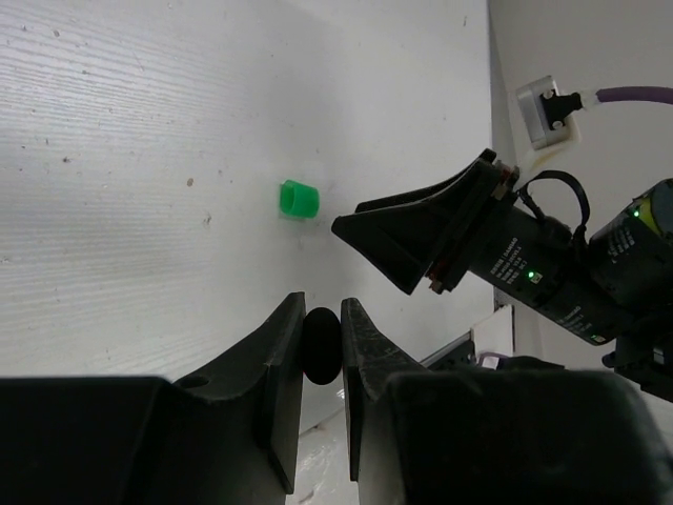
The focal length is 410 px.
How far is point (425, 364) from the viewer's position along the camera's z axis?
51.6 cm

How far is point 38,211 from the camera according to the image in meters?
0.20

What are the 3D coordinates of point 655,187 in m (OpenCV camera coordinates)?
(0.164, -0.037, 0.211)

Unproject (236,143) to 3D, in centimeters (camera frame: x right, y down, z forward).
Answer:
(-7.3, -8.1, 28.9)

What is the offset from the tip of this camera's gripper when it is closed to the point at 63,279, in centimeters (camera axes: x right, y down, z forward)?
(-13.5, -0.6, 5.8)

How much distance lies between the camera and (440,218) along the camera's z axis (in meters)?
0.27

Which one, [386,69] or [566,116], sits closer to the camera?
[566,116]

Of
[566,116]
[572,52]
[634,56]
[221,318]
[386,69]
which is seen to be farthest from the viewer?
[572,52]

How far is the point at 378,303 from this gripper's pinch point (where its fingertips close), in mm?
289

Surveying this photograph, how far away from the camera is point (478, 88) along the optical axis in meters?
0.65

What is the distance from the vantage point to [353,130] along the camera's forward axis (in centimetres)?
39.5

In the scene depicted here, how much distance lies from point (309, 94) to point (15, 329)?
0.867 feet

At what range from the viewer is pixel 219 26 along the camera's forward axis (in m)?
0.28

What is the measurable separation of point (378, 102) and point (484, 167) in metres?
0.21

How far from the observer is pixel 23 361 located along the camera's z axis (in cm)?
19.5

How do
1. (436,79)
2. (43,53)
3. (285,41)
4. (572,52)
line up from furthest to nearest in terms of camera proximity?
(572,52), (436,79), (285,41), (43,53)

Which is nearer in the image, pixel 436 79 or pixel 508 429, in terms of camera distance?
pixel 508 429

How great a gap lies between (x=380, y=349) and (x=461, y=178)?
0.19 metres

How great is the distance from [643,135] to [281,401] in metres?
0.78

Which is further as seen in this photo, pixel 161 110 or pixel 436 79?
pixel 436 79

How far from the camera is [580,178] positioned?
702 millimetres

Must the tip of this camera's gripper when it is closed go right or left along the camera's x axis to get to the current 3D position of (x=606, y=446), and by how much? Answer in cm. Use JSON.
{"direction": "right", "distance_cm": 2.6}

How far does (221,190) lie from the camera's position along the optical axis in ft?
0.92

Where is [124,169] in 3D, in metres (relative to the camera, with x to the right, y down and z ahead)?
(-0.121, -0.050, 0.231)

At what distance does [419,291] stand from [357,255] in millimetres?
135

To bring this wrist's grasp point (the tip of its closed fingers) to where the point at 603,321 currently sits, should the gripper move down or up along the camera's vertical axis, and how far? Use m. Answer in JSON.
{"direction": "down", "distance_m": 0.025}

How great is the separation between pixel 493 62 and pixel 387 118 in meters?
0.39
